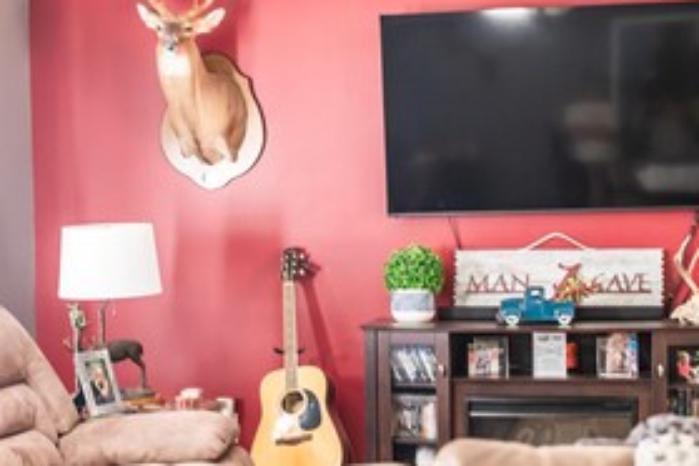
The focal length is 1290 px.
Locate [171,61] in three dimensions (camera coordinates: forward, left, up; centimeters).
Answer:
(542, 73, 71)

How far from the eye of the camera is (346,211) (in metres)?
5.69

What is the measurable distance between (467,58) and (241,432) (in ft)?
6.36

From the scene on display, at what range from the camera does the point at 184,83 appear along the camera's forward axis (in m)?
5.46

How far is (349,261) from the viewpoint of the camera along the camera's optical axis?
5.70 metres

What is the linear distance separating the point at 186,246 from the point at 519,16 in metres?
1.79

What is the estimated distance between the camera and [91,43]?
5.90m

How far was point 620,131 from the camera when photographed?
5364mm

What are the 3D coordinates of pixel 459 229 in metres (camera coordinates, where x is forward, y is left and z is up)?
(5.59, -0.48, 0.02)

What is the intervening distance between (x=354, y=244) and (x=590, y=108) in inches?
46.4

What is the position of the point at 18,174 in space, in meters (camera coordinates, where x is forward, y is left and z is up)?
(5.85, 1.47, 0.26)

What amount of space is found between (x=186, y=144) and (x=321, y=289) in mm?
864

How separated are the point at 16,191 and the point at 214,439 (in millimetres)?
2077

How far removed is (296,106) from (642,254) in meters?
1.63

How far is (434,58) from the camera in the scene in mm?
5509

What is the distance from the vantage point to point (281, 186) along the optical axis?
5.73m

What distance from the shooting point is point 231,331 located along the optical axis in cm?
579

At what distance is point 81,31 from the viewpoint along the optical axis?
590cm
